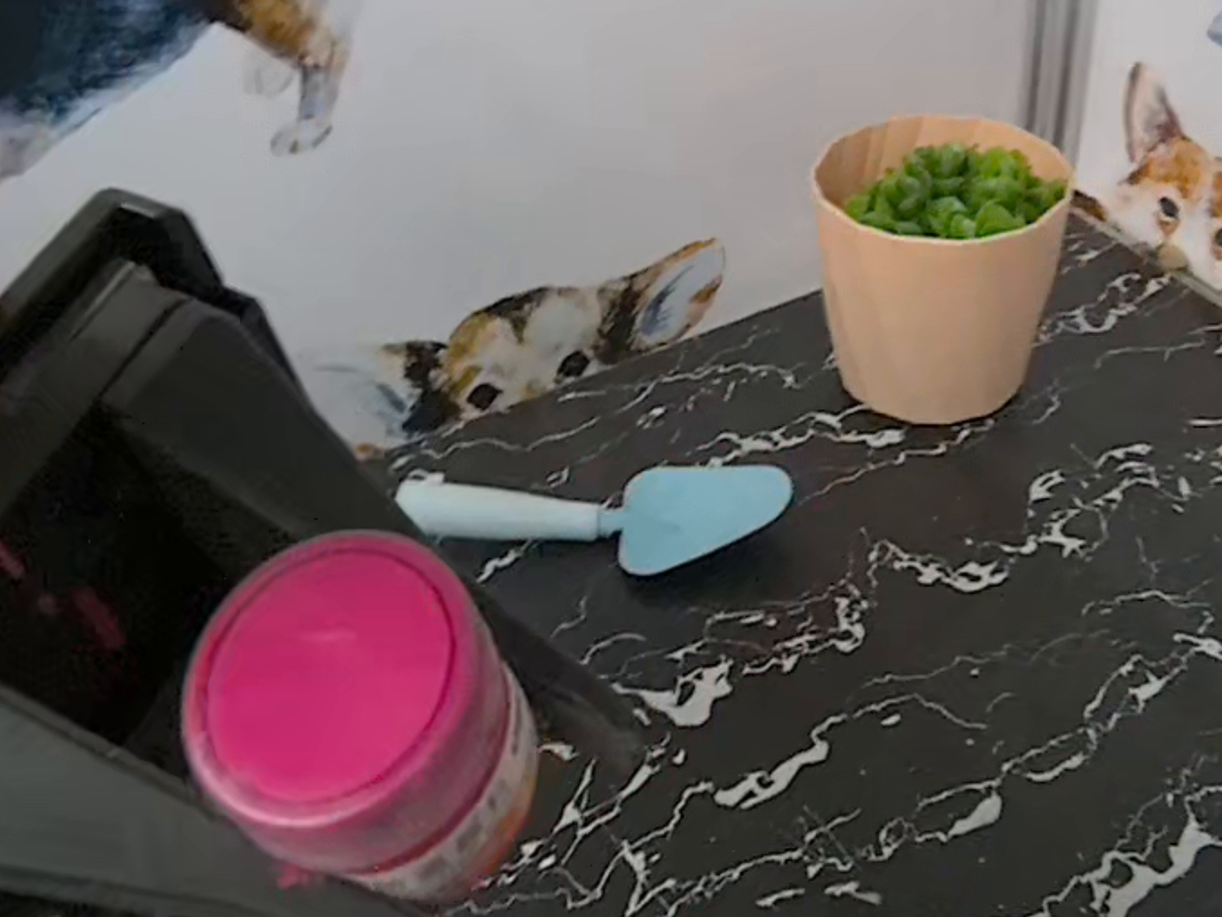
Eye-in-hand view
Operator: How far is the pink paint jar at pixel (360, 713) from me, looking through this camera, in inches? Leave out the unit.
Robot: 4.7
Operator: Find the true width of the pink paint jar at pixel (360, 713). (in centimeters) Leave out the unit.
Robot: 3.9
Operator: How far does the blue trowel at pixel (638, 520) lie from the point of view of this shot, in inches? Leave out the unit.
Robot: 23.9
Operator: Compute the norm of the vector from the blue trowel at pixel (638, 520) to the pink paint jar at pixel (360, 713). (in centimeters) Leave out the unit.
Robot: 49.0
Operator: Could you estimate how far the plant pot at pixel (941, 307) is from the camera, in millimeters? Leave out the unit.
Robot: 601
